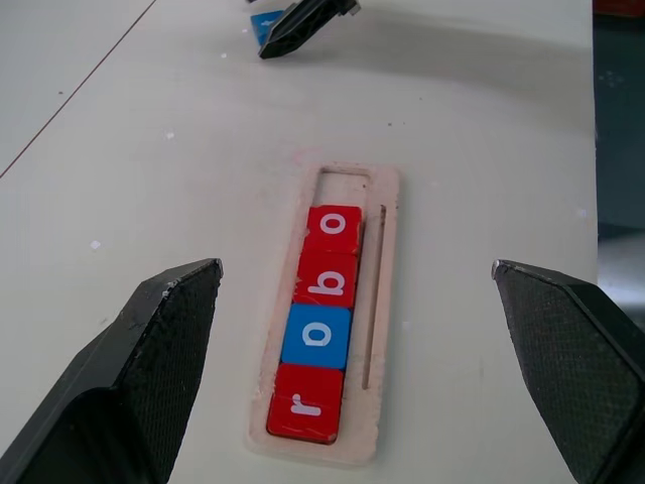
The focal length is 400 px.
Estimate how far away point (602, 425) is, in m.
0.063
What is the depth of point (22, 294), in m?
0.224
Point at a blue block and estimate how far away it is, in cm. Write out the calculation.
Position in the image: (316, 335)
Edge pixels: (285, 332), (348, 339)
Apparent size = √((348 − 285)² + (339 − 332)²) = 63 px
Actual size ≈ 3.1 cm
Depth = focal length × actual size ÷ apparent size = 400 × 3.1 ÷ 63 = 19.7 cm
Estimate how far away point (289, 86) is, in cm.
30.1
